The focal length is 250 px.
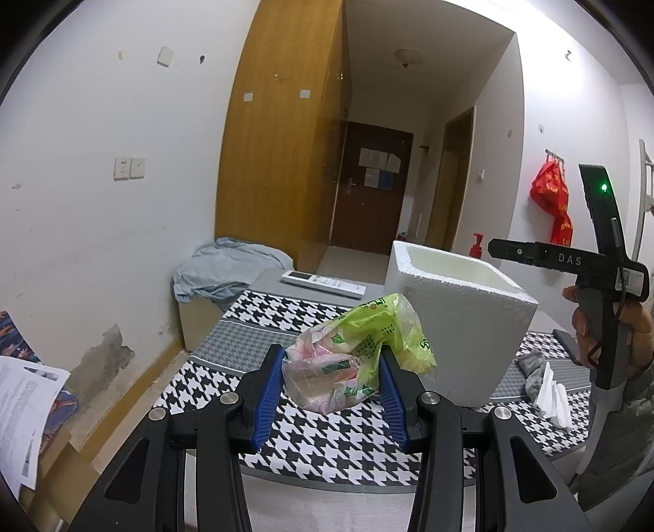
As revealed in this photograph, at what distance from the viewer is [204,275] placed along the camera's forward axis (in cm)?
113.2

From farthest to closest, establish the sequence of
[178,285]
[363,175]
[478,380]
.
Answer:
[363,175] > [178,285] > [478,380]

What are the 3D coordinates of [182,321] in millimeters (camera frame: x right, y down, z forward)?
(-791, 196, 1193)

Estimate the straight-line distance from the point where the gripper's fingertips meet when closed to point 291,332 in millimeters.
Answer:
280

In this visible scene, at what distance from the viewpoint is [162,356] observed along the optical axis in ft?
3.620

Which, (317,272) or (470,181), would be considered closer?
(470,181)

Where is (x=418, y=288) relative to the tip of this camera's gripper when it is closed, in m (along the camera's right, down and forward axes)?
(0.086, -0.031, 0.101)

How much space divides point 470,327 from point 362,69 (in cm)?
340.9

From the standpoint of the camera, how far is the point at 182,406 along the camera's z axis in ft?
0.725

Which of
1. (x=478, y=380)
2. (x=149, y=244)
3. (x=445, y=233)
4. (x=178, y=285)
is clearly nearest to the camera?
(x=478, y=380)

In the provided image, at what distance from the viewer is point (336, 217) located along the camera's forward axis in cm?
392.8

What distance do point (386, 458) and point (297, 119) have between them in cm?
155.4

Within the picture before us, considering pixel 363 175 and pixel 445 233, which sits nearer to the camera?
pixel 445 233

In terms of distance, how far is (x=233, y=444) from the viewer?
0.062m

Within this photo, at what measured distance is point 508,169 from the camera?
122.4 centimetres

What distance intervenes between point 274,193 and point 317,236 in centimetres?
100.1

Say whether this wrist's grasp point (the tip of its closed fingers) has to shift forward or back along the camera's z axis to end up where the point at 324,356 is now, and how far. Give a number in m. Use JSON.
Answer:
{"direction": "back", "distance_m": 0.025}

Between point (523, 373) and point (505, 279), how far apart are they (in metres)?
0.217

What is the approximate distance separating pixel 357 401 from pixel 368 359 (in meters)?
0.020

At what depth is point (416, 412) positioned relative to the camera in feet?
0.236

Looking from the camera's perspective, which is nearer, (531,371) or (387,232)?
(531,371)

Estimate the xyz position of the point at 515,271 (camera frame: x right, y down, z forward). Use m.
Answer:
(1.214, -0.090, 1.308)

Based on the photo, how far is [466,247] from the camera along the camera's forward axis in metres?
1.835

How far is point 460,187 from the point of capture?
2081mm

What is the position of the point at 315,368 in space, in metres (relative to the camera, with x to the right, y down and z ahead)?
(-0.006, 0.035, 0.102)

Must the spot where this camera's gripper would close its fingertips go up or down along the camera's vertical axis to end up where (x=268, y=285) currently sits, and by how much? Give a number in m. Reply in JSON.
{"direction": "up", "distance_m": 0.034}

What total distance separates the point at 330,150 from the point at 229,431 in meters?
2.405
